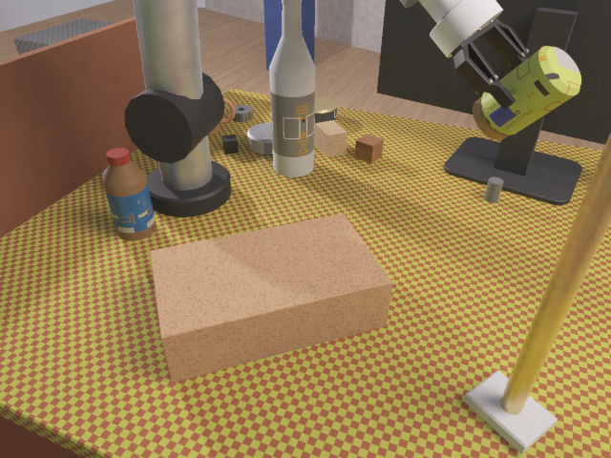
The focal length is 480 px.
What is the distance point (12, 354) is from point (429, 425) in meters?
0.466

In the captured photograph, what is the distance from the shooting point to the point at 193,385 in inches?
20.36

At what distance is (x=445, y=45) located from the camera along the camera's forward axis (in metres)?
0.579

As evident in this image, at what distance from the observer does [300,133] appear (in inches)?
32.48

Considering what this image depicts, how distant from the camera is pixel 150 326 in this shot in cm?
58.3

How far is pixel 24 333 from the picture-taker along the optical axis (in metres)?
0.574

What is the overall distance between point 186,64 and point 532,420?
0.595m

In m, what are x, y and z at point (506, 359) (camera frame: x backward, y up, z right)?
(-0.547, -0.148, 0.229)

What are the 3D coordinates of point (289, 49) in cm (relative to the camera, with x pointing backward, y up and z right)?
(-75.5, 28.3, -2.5)

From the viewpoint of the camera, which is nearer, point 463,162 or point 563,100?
point 563,100

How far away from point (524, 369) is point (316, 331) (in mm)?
218

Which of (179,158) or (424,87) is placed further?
(424,87)

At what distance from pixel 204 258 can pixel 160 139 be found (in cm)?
22.5

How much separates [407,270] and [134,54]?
2.697 feet

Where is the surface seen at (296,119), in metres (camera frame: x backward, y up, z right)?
(-0.809, 0.184, -0.015)

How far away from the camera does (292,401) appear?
0.502 m

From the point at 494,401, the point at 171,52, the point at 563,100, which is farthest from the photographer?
the point at 171,52

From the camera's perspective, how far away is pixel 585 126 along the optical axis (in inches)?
31.09

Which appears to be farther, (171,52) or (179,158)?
(179,158)

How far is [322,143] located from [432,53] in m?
0.258

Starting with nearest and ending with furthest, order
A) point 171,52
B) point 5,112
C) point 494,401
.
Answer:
point 494,401 < point 171,52 < point 5,112

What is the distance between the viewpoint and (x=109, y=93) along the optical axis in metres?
1.057

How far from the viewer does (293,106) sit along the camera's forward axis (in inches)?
31.26
